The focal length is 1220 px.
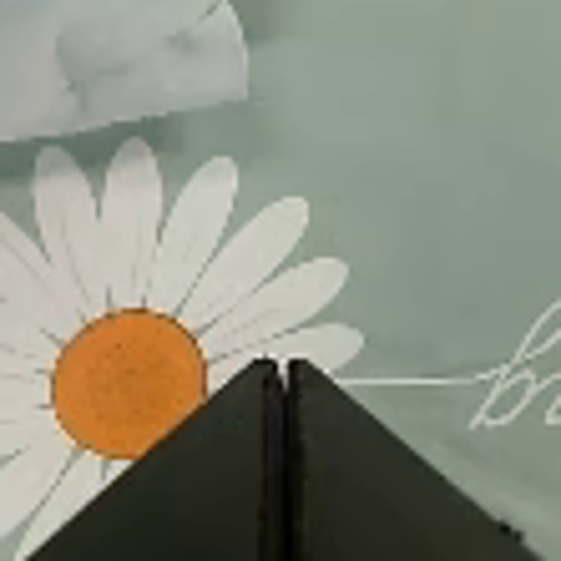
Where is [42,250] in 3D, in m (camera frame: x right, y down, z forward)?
(-0.055, -0.007, 0.284)

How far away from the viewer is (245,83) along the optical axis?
0.287m

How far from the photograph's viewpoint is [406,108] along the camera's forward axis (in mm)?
300

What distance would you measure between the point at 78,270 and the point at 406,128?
3.46 inches

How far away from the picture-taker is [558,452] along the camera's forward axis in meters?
0.336

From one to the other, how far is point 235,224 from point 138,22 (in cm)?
5.4

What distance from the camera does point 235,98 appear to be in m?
0.287

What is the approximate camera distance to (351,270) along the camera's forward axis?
30.6cm

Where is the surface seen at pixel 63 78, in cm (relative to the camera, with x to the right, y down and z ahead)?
(-5.0, -4.6, 27.6)

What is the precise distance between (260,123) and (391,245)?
1.85 inches

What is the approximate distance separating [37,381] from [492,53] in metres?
0.138

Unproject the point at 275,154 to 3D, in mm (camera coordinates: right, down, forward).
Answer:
(-1, -31, 294)

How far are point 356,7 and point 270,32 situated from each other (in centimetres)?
2.2

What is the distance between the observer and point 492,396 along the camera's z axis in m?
0.326

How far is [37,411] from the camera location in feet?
0.961

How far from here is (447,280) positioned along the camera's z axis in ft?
1.032

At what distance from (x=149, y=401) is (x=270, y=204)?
5.7 centimetres

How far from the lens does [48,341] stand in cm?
29.0
